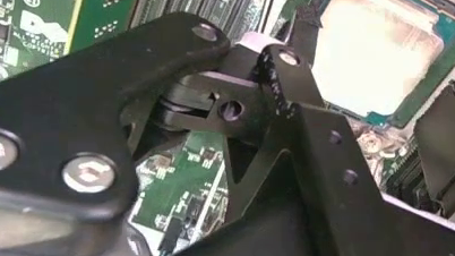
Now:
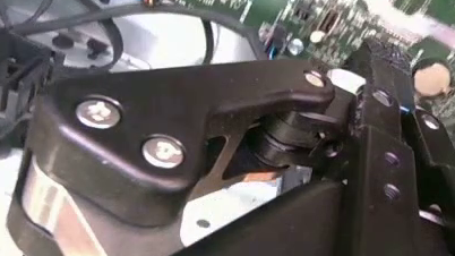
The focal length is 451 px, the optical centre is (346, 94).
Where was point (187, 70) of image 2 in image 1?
on the gripper
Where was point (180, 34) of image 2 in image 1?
hidden
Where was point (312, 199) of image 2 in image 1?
on the gripper
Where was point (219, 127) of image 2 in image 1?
on the gripper
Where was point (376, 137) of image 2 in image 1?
on the gripper
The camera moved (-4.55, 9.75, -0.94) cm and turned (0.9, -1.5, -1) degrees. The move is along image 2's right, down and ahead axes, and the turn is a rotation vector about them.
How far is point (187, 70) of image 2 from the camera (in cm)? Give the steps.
Same point in image 1: it moves with the camera, so can't triangulate
Estimated depth ≈ 9.1 cm
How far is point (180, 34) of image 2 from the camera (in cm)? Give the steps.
Same point in image 1: hidden, so can't triangulate
Estimated depth ≈ 25.0 cm
